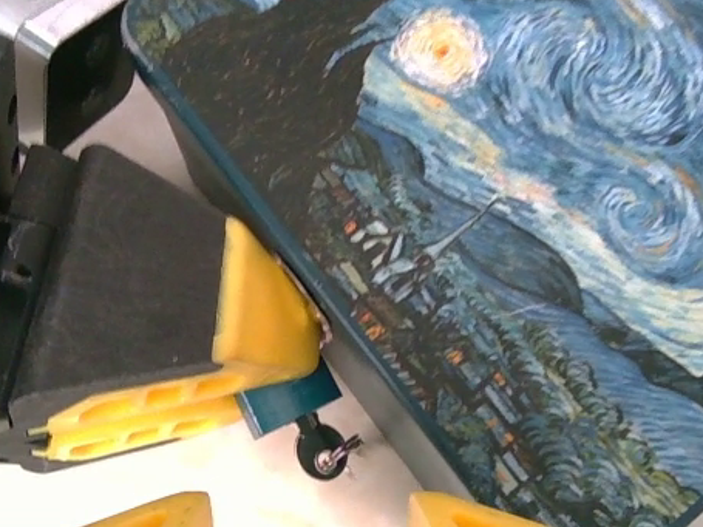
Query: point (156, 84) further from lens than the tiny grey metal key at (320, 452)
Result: no
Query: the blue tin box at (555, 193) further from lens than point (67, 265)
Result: yes
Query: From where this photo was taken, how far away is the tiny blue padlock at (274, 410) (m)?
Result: around 0.143 m
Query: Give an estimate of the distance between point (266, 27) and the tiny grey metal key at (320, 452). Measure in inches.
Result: around 4.6 in
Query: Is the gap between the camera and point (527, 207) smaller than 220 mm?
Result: yes
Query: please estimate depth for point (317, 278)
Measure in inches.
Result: around 5.3 in
